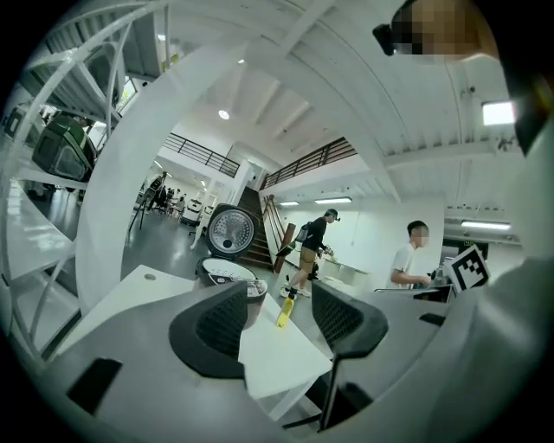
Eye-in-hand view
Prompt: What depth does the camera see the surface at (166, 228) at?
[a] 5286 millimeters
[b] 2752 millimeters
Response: b

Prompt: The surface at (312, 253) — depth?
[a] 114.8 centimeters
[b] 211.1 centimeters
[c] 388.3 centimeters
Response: b

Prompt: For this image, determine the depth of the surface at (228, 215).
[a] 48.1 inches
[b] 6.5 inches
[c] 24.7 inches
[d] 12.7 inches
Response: c

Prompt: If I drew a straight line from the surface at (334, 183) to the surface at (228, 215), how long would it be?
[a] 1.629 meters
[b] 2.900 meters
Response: b

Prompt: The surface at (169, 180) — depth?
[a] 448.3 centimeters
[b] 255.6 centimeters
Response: a

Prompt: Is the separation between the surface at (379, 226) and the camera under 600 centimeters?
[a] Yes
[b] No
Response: a

